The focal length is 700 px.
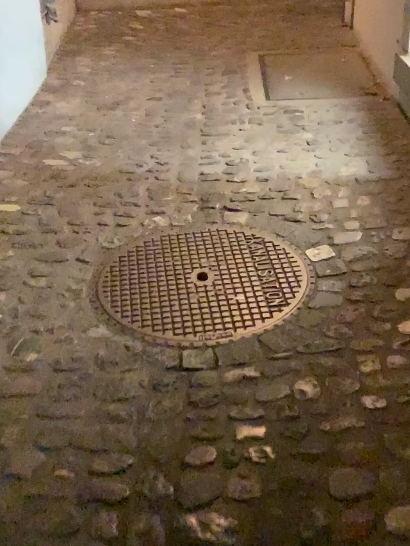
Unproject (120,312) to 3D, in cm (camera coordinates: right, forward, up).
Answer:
(-26, 216, -12)

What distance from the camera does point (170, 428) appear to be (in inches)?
67.3

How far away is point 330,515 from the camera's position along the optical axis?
1.44m

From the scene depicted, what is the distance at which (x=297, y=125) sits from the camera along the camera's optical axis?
3.40 metres

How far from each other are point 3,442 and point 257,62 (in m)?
3.28

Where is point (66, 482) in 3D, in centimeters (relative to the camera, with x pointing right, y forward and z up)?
(-30, 157, -46)

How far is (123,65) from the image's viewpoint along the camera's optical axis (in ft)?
14.4

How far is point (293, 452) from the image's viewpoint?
5.27ft

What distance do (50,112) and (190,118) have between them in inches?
28.1

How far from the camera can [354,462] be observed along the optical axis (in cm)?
156

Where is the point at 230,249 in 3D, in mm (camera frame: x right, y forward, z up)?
(89, 2452, 84)

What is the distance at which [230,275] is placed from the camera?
90.6 inches

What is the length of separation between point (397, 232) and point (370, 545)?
1.31m

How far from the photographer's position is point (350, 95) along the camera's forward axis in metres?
3.74

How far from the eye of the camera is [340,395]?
1.75m

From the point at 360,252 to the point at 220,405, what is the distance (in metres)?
0.86

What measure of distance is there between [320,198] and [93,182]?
0.93m
